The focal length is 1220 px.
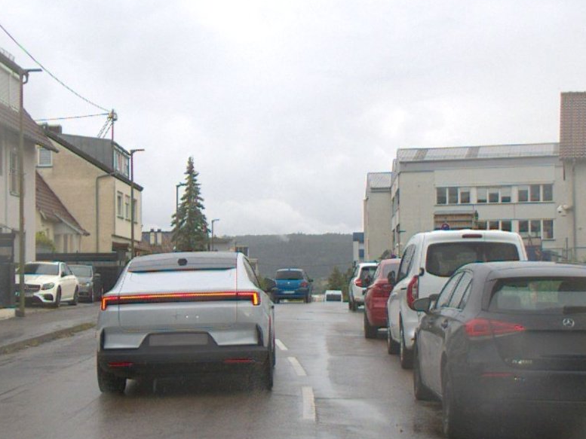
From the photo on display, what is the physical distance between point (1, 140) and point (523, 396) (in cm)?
3647

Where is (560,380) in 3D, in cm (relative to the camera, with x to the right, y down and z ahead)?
(209, 121, 973)

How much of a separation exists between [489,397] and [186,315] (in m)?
3.85

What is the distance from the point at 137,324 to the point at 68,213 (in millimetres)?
56397

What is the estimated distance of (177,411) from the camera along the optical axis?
1224 centimetres

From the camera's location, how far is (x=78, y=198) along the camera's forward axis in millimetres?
68150

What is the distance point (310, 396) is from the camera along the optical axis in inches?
519

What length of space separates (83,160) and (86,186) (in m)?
1.41

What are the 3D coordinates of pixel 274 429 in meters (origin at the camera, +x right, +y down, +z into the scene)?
(-0.16, 1.74, 10.57)

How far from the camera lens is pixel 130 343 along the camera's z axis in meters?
12.6

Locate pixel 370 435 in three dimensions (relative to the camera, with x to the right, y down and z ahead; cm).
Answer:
(65, 175, 1037)

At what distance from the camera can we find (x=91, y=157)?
68249 millimetres

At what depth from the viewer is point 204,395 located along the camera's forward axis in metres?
12.6

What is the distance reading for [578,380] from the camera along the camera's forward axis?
32.2ft

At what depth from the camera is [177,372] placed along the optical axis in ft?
41.2

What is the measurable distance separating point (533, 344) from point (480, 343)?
1.35 ft

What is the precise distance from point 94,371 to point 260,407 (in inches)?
70.8

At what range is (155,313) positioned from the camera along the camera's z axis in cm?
1253
